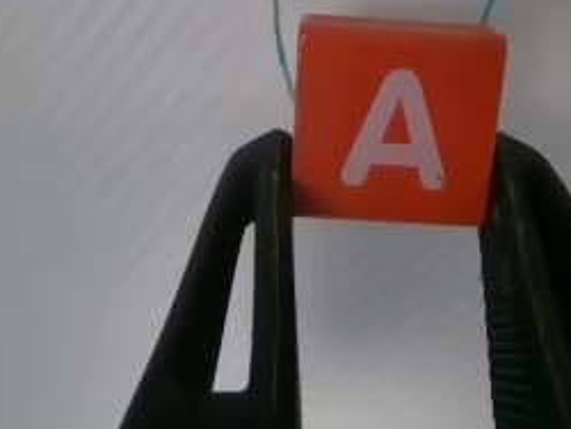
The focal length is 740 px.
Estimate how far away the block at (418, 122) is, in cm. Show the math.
Physical size ≈ 3.0 cm
Edge pixels: (296, 115), (497, 127)
Size in pixels = √((497 − 296)² + (127 − 115)²) = 201 px
Depth = focal length × physical size / size in pixels = 740 × 3.0 / 201 = 11.0 cm
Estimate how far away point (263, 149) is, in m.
0.117
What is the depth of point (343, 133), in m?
0.110
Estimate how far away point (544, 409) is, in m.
0.081
